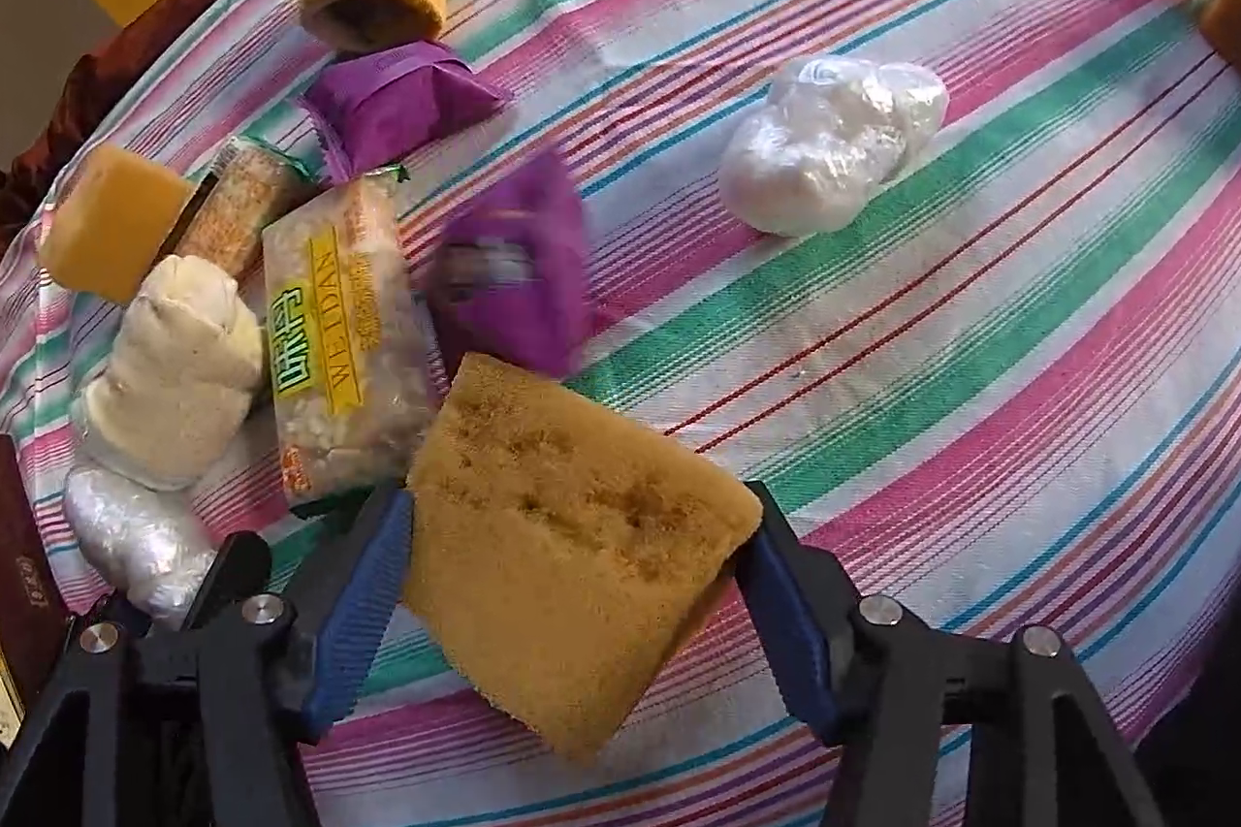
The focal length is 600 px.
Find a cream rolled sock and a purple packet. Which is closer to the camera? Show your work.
Cream rolled sock: at (178, 387), depth ≈ 15.1 cm
Purple packet: at (518, 275), depth ≈ 12.5 cm
Depths: 12.5 < 15.1
Closer to the camera: purple packet
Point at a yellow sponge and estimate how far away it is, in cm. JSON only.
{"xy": [571, 552], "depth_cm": 10.5}
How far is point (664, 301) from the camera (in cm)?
15.4
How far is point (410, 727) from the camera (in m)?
0.140
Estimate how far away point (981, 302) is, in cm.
12.4
